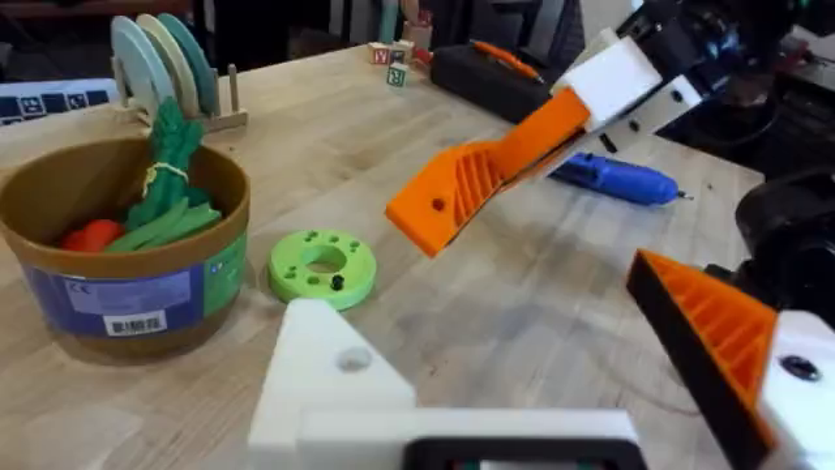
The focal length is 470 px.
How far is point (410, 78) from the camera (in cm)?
86.7
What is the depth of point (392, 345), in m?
0.361
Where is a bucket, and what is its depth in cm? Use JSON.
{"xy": [137, 304], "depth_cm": 27.4}
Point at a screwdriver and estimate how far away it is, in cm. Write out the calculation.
Pixel: (633, 183)
Edges: (618, 197), (627, 163)
Size in pixels = √((627 - 618)² + (197 - 163)²) = 35 px
True size ≈ 4.5 cm
Distance = focal length · true size / size in pixels = 470 · 4.5 / 35 = 60.4 cm
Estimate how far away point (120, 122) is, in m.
0.560
